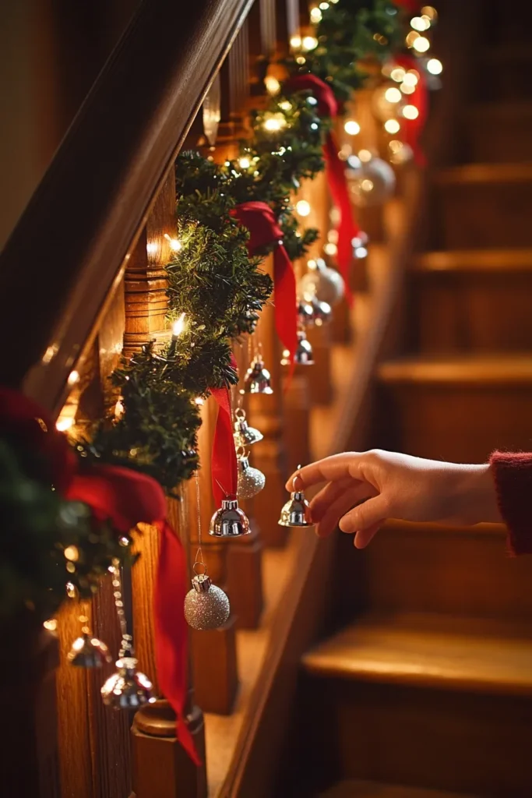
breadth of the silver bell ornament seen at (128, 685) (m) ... 0.05
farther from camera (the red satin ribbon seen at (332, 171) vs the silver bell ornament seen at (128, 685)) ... red satin ribbon
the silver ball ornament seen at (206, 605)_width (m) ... 0.04
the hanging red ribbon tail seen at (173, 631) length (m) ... 0.19
